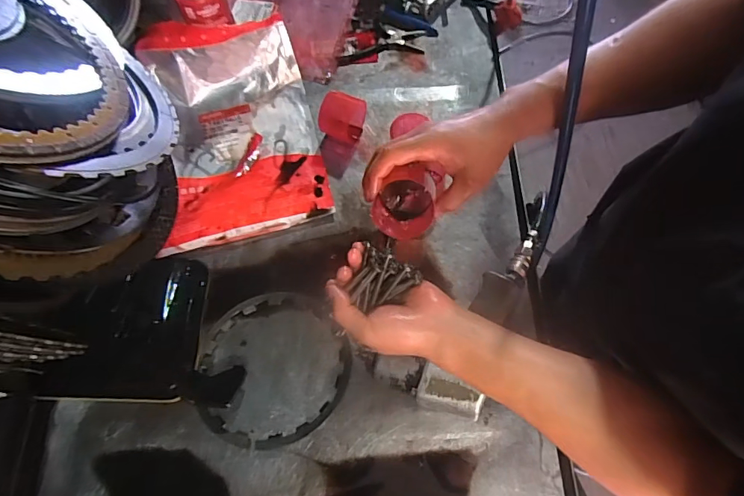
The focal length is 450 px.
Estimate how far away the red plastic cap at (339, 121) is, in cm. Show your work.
Opposite edges: (319, 108), (364, 125)
Real size ≈ 7.1 cm
Apparent size = √((364 - 319)² + (125 - 108)²) = 48 px
Distance = focal length × real size / apparent size = 450 × 7.1 / 48 = 66.6 cm
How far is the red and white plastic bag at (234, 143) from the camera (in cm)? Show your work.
Opposite edges: (177, 21), (234, 243)
Real size ≈ 32.6 cm
Apparent size = √((234 - 177)² + (243 - 21)²) = 229 px
Distance = focal length × real size / apparent size = 450 × 32.6 / 229 = 64.1 cm
